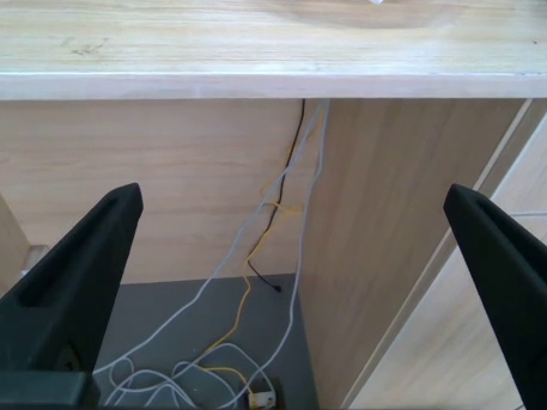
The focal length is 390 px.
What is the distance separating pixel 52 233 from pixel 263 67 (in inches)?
37.30

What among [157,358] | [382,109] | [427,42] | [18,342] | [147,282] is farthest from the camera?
[147,282]

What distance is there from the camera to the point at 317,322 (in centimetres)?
100.9

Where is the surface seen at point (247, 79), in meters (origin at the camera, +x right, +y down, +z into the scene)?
(-0.017, -0.083, 0.262)

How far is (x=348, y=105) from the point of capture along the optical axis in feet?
2.306

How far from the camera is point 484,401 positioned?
0.869m

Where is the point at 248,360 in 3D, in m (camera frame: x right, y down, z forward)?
(-0.070, 0.433, 1.083)

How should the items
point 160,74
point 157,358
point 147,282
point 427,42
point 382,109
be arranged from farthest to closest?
1. point 147,282
2. point 157,358
3. point 382,109
4. point 427,42
5. point 160,74

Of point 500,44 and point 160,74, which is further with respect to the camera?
point 500,44

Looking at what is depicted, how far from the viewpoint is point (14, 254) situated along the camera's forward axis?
0.924 metres

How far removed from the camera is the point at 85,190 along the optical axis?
92.2 cm

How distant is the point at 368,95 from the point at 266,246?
2.922ft

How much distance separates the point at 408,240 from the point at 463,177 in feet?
0.472

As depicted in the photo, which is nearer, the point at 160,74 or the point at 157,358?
the point at 160,74

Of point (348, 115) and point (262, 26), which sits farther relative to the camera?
point (348, 115)

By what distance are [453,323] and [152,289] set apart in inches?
35.40

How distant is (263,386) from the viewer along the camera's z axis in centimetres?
104.5

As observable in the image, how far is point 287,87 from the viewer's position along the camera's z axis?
0.267 meters

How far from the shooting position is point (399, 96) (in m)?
0.284

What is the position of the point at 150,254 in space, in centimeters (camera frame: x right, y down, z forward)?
(-35.4, 14.2, 112.3)

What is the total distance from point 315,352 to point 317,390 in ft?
0.345

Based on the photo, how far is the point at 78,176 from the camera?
0.890 metres

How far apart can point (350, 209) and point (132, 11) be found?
52.0 centimetres
